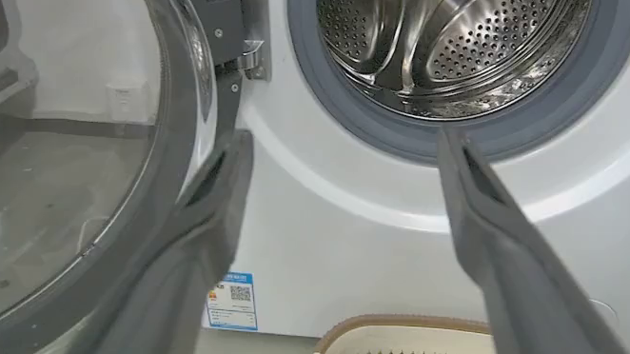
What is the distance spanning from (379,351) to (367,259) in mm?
103

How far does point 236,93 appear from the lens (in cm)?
44.2

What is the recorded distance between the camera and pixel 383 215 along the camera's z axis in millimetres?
548

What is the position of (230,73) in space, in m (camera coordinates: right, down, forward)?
(-0.079, -0.096, 0.436)

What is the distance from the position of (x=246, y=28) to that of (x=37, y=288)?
0.276m

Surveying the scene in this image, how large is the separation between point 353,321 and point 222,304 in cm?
20.8

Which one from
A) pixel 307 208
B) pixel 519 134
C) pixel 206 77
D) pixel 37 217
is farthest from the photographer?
pixel 307 208

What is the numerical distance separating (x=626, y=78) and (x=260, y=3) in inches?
14.63

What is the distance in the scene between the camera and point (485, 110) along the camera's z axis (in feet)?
1.691

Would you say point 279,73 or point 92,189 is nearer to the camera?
point 92,189

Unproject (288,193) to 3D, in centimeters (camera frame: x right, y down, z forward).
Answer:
(-3.0, 1.9, 54.4)

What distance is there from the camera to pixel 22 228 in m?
0.357

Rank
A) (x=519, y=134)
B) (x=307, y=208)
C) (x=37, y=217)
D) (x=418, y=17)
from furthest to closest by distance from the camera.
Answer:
(x=418, y=17) → (x=307, y=208) → (x=519, y=134) → (x=37, y=217)

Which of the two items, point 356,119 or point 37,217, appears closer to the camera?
point 37,217

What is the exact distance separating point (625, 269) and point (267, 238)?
42.7 cm

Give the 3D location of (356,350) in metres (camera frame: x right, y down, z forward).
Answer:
(0.048, 0.196, 0.552)

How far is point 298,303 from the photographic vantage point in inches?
25.22

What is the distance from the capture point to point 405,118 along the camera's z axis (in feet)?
1.709

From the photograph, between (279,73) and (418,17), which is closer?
(279,73)

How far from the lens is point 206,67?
0.282 metres

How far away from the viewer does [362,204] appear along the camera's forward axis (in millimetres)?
550

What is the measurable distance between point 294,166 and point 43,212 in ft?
0.813

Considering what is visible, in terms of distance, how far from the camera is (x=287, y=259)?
1.968 feet
